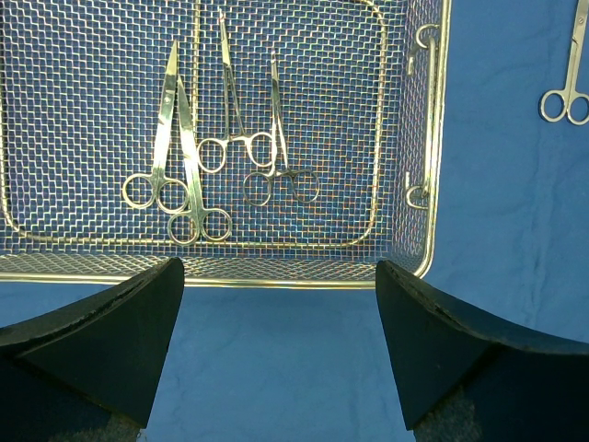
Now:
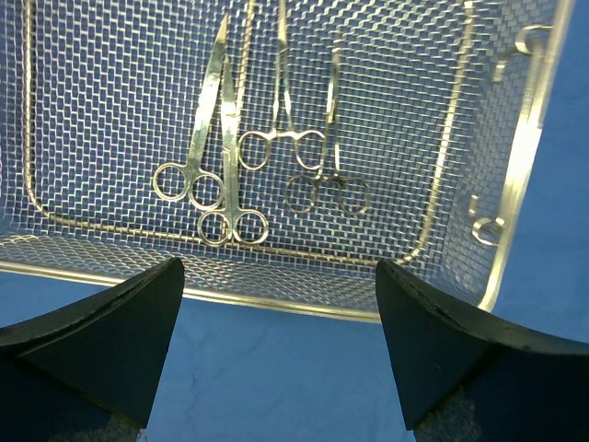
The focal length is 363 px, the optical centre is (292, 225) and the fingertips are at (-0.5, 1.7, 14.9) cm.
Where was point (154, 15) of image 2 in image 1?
[111, 46]
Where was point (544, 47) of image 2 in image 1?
[437, 41]
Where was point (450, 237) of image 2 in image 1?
[395, 213]
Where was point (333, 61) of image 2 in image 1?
[273, 71]
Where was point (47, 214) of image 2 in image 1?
[24, 233]
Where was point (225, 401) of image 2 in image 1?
[210, 396]
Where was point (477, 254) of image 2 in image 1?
[415, 222]
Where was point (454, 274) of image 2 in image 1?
[402, 245]
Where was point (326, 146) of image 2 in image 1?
[275, 145]
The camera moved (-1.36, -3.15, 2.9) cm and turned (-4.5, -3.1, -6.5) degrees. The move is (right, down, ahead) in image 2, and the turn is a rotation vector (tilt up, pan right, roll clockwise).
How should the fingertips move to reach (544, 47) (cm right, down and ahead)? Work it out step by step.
Same point in image 1: (437, 41)
Lens distortion: small
Without the rotation = (437, 41) rotated by (4.5, 3.1, 6.5) degrees = (490, 19)
Shift in x = 490 - 544 = -54 px
Pixels from centre = 490 - 292 = 198 px
Depth = (focal length · move right - pixels from centre · move ahead) / shift = (363 · (-1.36) - 198 · 2.9) / (-54) = (-493.68 - 574.2) / (-54) = -1067.88 / (-54) = 19.8 cm
Right of the camera ≈ 13.9 cm
Down from the camera ≈ -9.8 cm
Offset = (right, down, depth) - fingertips = (13.9, -9.8, 19.8) - (-0.5, 1.7, 14.9) = (14.4, -11.5, 4.9) cm
Between the fingers? no
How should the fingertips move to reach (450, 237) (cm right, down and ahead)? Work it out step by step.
Same point in image 1: (395, 213)
Lens distortion: small
Without the rotation = (395, 213) rotated by (4.5, 3.1, 6.5) degrees = (419, 197)
Shift in y = 197 - 237 = -40 px
Pixels from centre = 197 - 225 = -28 px
Depth = (focal length · move down - pixels from centre · move ahead) / shift = (363 · (-3.15) - (-28) · 2.9) / (-40) = (-1143.45 - (-81.2)) / (-40) = -1062.25 / (-40) = 26.6 cm
Right of the camera = (x - centre x) · depth / focal length = (450 - 292) · 26.6 / 363 = 11.6 cm
Down from the camera = (y - centre y) · depth / focal length = (237 - 225) · 26.6 / 363 = 0.9 cm
Offset = (right, down, depth) - fingertips = (11.6, 0.9, 26.6) - (-0.5, 1.7, 14.9) = (12.1, -0.8, 11.7) cm
Between the fingers? no
